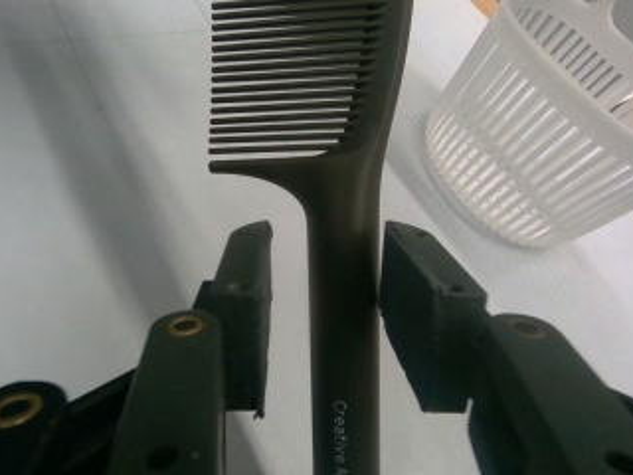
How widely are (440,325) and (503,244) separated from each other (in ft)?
0.74

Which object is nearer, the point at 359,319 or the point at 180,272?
the point at 359,319

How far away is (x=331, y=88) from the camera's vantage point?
3.53 inches

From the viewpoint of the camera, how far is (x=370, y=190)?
0.09 meters

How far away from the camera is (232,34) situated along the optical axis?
3.46 inches

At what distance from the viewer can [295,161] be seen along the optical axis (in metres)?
0.09

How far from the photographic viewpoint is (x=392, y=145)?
29.1 centimetres

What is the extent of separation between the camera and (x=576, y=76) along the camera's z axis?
0.922 feet

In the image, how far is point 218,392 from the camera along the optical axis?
0.187ft

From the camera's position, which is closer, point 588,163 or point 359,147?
point 359,147

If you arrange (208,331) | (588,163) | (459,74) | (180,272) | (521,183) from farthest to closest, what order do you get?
(459,74)
(521,183)
(588,163)
(180,272)
(208,331)

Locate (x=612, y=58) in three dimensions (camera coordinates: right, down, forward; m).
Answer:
(0.174, -0.106, 0.263)

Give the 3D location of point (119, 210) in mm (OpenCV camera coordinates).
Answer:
(-93, -13, 197)

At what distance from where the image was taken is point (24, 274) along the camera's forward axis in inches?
6.62

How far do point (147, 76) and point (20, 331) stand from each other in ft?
0.52

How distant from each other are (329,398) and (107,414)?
0.154 ft

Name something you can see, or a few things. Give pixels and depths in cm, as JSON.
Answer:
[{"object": "basket", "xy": [564, 129], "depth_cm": 21.4}]
